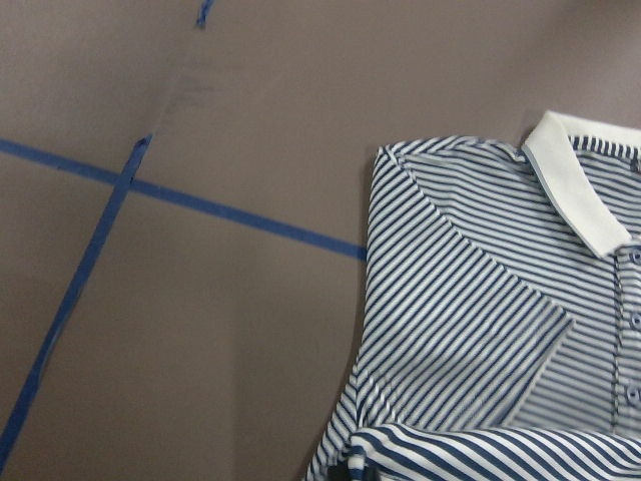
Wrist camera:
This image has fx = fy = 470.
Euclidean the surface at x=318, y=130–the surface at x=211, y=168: 8.9 cm
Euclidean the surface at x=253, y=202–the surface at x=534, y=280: 21.4 cm
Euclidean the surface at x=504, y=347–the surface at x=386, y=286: 9.1 cm
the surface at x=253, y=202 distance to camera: 34.6 cm
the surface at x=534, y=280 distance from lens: 34.3 cm
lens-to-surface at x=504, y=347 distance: 32.2 cm
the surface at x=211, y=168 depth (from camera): 35.1 cm
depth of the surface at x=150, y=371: 30.3 cm
